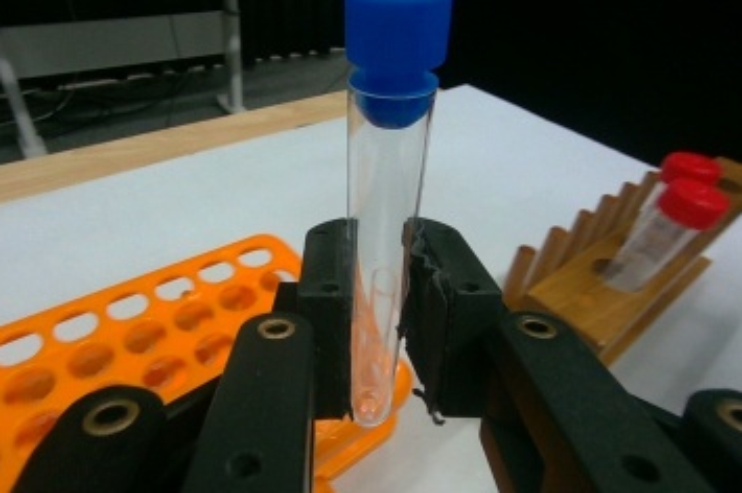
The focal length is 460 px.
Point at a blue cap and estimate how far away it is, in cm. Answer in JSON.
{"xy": [396, 19], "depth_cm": 5.2}
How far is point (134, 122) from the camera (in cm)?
175.7
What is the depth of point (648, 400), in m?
0.26
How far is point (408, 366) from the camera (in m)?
0.20
